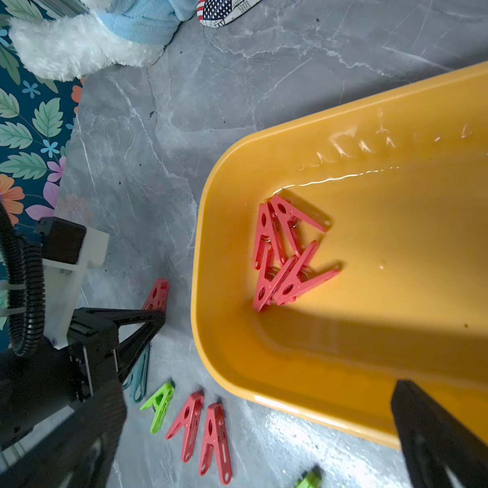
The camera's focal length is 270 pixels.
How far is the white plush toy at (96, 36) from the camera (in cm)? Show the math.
Real size: about 20.9 cm
Endpoints: (17, 51), (187, 19)
Size in pixels = sqrt((187 - 17)^2 + (51 - 19)^2) = 173 px
Depth = focal length * real size / size in pixels = 270 * 20.9 / 173 = 32.6 cm
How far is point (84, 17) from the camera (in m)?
0.34
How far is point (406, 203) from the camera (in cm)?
19.0
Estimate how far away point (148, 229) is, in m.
0.35
